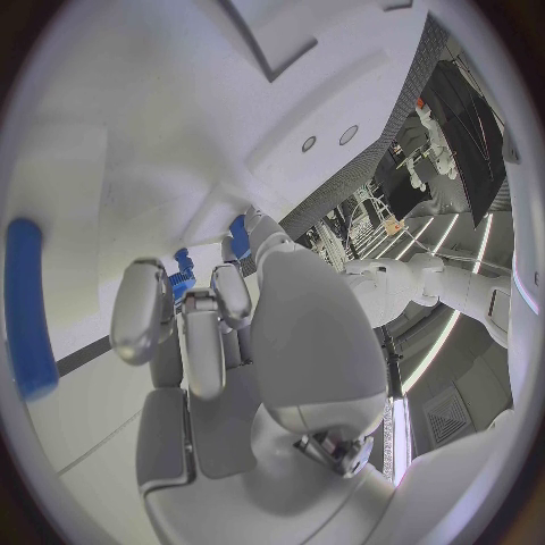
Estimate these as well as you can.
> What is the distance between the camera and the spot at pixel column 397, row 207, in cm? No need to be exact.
203
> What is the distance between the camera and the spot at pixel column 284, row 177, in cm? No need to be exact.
12
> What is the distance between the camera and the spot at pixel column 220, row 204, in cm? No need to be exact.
11
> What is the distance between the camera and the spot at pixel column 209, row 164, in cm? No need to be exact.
7
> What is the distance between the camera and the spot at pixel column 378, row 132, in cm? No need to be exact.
13
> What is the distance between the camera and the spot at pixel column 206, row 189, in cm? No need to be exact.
9
